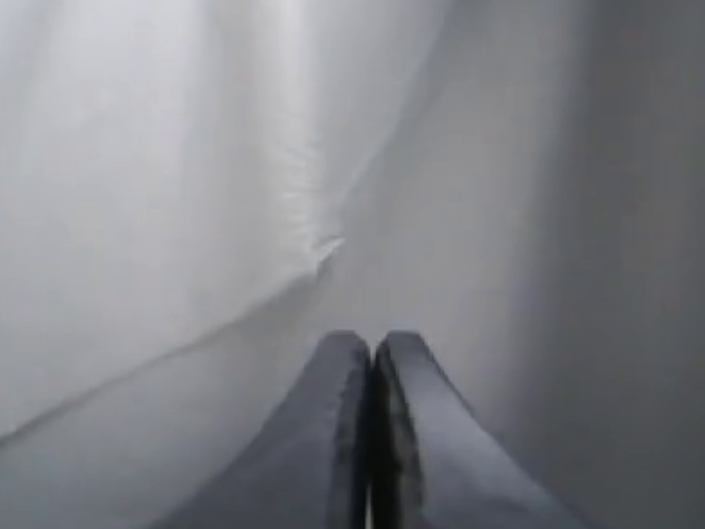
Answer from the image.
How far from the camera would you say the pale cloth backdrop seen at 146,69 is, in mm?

Estimated at 851 mm.

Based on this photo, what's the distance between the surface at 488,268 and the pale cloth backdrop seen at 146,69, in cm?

Best guess: 39.0 cm.

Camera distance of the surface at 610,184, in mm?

Around 885 mm.

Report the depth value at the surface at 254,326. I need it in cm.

Maybe 89.0 cm.

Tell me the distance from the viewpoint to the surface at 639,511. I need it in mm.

I'd say 929 mm.

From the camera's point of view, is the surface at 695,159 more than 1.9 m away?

no

